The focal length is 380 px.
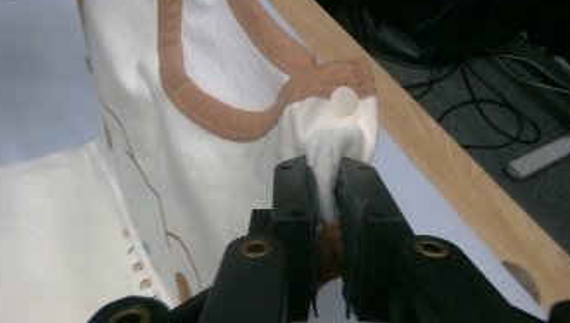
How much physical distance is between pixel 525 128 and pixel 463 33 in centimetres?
47.2

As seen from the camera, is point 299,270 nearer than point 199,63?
Yes

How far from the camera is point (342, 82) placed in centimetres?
11.8

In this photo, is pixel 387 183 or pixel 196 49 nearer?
pixel 196 49

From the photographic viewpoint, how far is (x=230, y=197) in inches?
6.55

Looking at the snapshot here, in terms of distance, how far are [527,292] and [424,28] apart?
1522 millimetres

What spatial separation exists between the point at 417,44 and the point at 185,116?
1741 millimetres

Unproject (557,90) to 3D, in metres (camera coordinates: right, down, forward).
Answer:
(1.226, -0.319, 1.689)

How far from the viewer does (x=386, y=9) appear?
66.27 inches

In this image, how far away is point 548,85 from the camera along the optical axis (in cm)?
173.5

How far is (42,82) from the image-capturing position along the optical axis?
1.214 ft

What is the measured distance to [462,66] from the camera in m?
1.70

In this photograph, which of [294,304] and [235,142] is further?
[235,142]

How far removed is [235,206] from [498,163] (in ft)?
4.69

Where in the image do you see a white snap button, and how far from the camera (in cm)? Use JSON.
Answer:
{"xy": [342, 99], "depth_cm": 11.8}

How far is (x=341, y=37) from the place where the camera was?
0.56 meters

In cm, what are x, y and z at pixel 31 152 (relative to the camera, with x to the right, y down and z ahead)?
(-21.7, -0.7, 32.0)

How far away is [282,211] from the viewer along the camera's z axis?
3.14 inches
